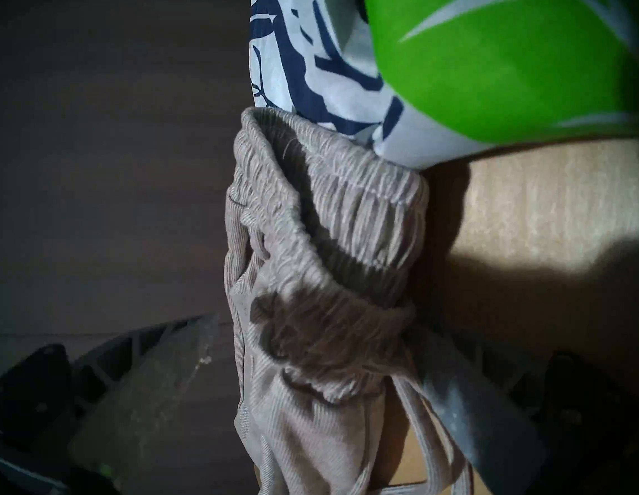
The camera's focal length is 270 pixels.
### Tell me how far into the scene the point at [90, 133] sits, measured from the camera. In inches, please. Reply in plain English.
It's about 23.9 in away.

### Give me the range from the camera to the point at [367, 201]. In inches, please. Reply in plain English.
Maybe 3.2 in.

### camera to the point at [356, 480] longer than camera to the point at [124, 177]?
no

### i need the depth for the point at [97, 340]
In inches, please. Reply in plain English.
I'd estimate 30.9 in.

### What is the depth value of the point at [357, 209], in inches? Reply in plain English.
I'd say 3.2 in.

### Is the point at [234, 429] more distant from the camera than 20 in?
yes

